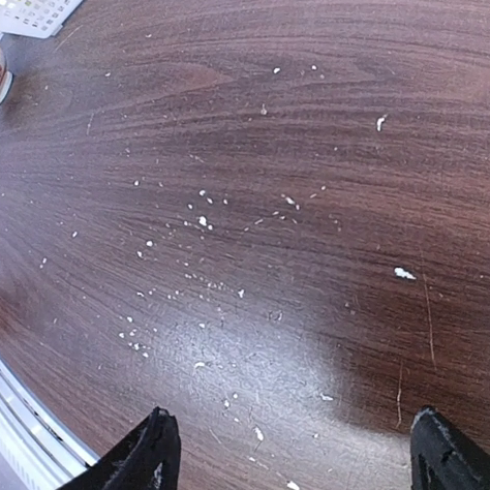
1. wrist cam says up or down from the gripper's centerline for the basket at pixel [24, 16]?
[A] down [B] up
[B]
2. How far from the camera would you say the basket is?
[A] 248 mm [B] 82 mm [C] 142 mm [D] 432 mm
[A]
3. How far to the left or right of where the gripper is pointing is the basket?
[A] left by 287 mm [B] right by 287 mm
[A]
